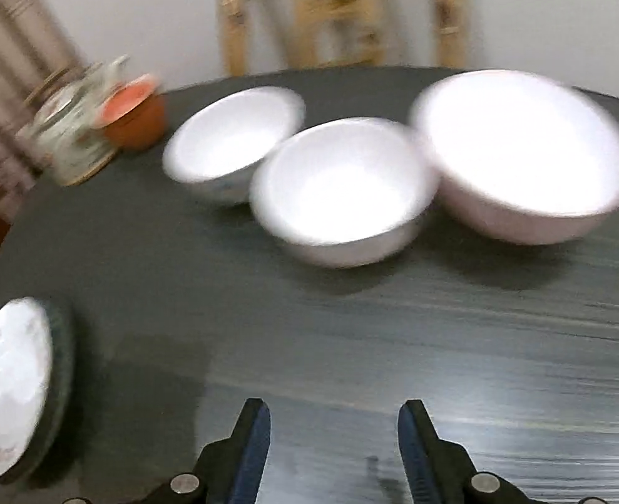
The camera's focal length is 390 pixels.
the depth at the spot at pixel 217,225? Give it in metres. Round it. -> about 0.34 m
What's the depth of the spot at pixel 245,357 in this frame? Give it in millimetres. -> about 263 mm
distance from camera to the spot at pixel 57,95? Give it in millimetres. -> about 391 mm
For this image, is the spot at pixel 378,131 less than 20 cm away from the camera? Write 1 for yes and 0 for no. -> 0
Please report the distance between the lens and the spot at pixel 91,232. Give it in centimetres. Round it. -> about 38 cm
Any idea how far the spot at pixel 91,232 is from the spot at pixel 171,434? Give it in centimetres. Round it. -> about 25 cm
